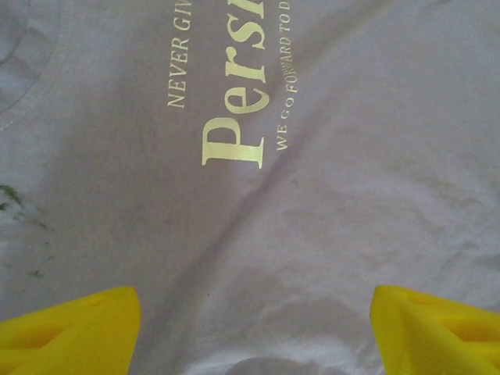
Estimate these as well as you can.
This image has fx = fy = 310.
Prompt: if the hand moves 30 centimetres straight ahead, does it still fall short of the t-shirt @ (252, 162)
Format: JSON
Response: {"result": false}

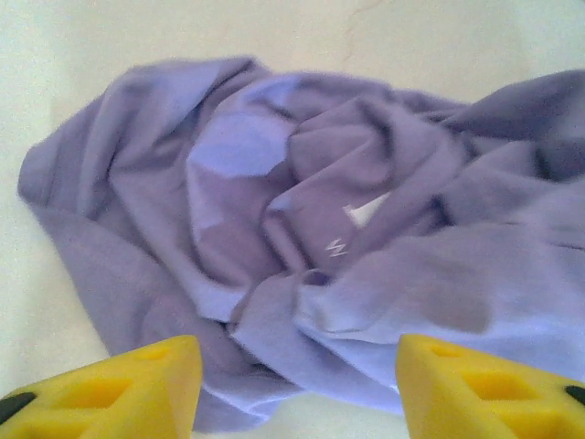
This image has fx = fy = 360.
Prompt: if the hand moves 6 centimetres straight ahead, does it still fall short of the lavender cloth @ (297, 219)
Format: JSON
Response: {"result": true}

